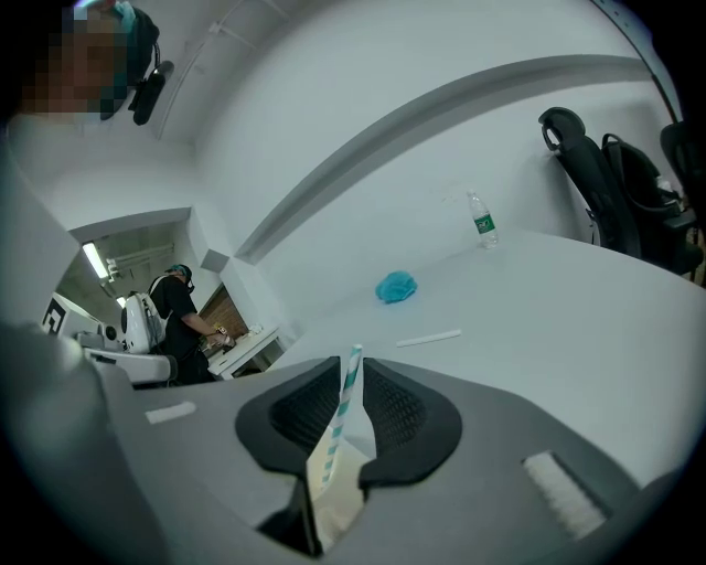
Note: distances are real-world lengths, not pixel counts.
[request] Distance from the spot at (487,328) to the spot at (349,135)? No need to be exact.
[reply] 97 centimeters
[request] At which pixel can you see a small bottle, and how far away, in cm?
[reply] (482,224), 50 centimeters
